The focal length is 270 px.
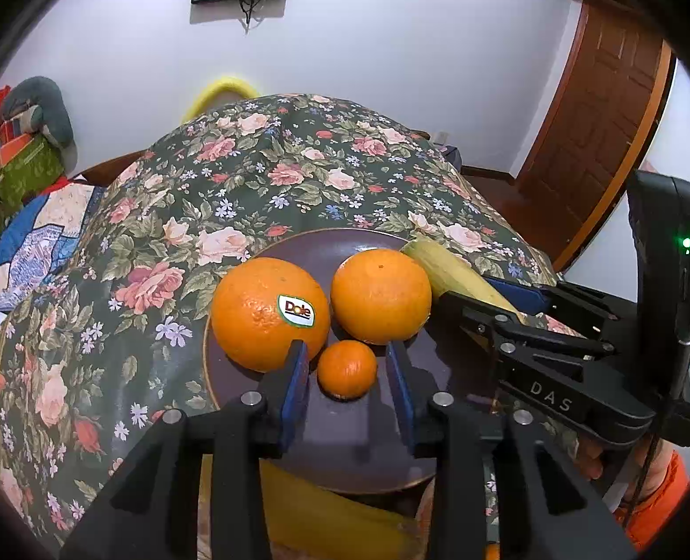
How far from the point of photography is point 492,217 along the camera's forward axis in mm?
353

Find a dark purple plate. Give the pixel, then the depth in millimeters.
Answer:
(339, 440), 131 millimeters

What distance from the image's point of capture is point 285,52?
0.871 m

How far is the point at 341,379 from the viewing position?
0.134 metres

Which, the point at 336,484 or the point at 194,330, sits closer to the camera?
the point at 336,484

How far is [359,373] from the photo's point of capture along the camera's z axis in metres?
0.136

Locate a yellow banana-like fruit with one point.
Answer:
(331, 524)

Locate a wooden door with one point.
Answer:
[604, 105]

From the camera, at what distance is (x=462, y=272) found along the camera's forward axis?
0.167 meters

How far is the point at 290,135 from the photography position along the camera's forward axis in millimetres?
374

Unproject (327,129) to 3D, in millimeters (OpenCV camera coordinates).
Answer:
(-30, -253, 407)

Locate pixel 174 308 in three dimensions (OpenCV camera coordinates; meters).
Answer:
(-0.121, 0.020, 0.165)

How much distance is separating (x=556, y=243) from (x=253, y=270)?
2.085 meters

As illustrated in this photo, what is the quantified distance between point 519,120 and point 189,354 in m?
2.288

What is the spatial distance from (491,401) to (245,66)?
137.0 centimetres

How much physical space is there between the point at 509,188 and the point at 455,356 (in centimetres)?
226.3

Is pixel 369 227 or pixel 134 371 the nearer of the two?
pixel 134 371

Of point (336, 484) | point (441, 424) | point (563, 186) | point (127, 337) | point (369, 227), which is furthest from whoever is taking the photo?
point (563, 186)

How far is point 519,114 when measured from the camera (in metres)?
1.408

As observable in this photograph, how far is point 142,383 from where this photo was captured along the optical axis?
123 mm

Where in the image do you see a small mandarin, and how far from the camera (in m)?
(347, 368), 0.136 m
